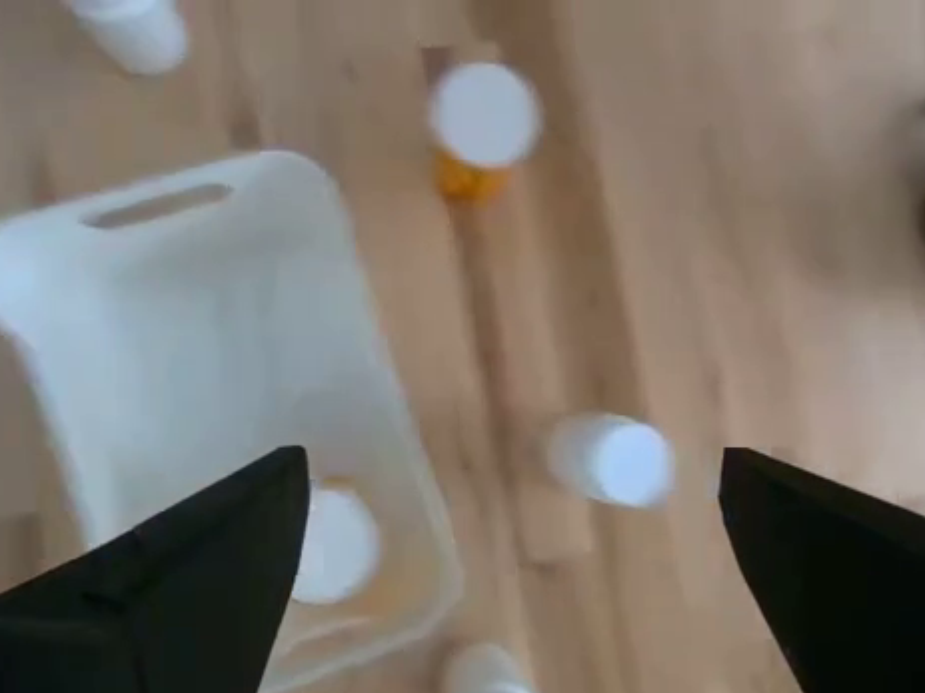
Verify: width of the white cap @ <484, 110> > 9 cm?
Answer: no
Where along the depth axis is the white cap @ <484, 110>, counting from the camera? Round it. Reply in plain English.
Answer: The white cap @ <484, 110> lies at roughly 28 cm from the camera.
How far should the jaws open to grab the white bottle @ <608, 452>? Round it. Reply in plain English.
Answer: To grasp the white bottle @ <608, 452>, the gripper must open about 3 cm.
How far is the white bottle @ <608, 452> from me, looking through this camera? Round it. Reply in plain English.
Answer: Relative to the camera, the white bottle @ <608, 452> sits at a depth of 27 cm.
